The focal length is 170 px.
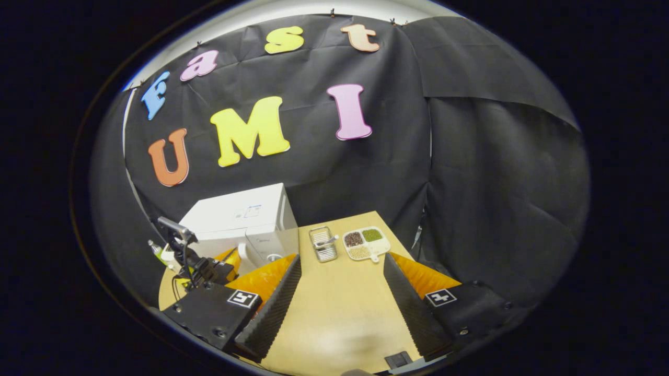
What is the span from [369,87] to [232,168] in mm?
773

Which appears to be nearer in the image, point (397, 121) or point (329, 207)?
point (397, 121)

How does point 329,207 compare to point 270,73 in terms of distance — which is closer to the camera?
point 270,73

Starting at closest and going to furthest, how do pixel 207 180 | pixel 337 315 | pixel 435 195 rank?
1. pixel 337 315
2. pixel 207 180
3. pixel 435 195

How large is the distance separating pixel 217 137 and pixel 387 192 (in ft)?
3.062

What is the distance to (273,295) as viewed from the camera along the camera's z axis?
3.03 inches

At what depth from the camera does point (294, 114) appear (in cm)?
63.7

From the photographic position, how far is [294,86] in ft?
1.880

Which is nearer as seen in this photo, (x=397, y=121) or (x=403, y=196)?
(x=397, y=121)

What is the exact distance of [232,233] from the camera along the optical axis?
35.4 centimetres

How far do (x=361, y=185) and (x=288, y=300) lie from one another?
77.1 cm

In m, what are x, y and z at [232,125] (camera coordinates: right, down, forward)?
(-0.473, -0.349, 0.597)

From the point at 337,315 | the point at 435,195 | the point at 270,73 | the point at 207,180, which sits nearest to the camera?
the point at 337,315

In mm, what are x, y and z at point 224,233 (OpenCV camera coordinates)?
(-292, 120, 353)

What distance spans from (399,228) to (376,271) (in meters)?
0.648

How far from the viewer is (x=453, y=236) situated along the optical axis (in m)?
0.747

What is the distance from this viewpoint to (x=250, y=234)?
0.355 m

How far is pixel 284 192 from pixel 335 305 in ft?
1.608

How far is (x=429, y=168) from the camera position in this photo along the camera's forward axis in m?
0.849

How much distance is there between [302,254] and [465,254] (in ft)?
2.833

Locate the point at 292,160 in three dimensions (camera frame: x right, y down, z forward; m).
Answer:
(-0.196, -0.168, 0.724)

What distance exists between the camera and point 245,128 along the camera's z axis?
0.620 meters

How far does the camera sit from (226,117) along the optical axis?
22.32 inches
